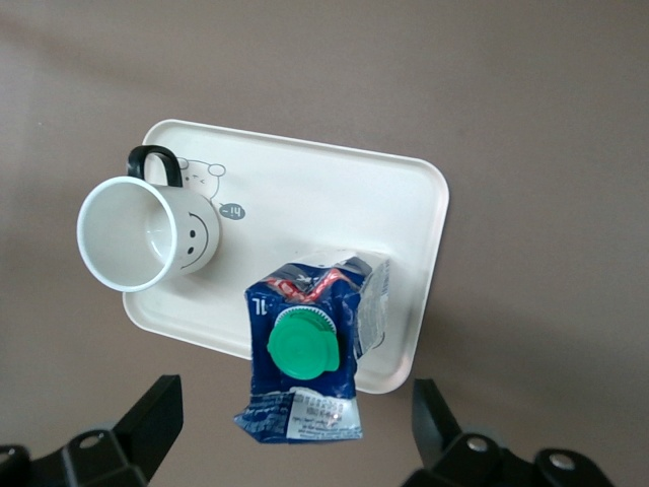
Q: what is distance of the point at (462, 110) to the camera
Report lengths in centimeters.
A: 34.5 cm
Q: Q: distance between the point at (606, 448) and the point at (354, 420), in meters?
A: 0.299 m
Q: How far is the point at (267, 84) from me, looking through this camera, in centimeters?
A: 38.0 cm
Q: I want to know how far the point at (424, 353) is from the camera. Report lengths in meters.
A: 0.368 m
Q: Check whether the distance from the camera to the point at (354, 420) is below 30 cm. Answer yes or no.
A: Yes
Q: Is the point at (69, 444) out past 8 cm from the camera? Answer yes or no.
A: Yes
